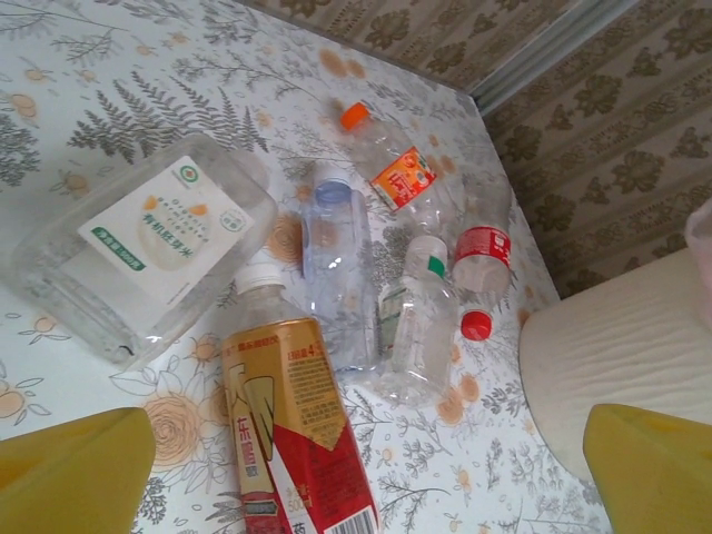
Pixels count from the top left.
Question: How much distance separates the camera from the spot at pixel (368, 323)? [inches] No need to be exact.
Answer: 13 in

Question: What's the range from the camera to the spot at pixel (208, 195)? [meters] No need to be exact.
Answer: 0.27 m

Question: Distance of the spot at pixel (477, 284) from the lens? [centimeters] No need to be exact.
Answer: 47 cm

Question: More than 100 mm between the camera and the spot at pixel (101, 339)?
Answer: yes

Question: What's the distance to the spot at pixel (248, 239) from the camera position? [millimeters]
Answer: 277 mm

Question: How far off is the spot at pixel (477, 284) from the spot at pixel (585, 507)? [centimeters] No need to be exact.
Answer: 29 cm

